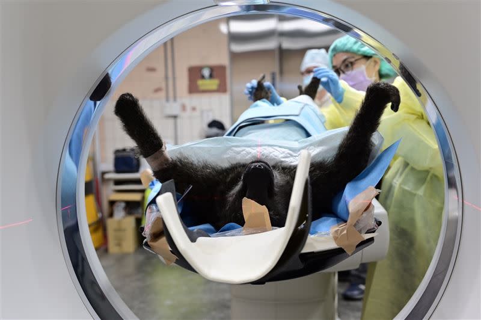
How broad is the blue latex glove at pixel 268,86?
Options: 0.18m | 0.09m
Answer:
0.09m
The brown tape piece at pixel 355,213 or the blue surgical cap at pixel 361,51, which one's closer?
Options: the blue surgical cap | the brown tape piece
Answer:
the brown tape piece
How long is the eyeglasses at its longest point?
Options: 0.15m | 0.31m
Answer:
0.15m
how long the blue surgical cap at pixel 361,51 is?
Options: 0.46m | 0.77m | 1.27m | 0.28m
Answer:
0.28m
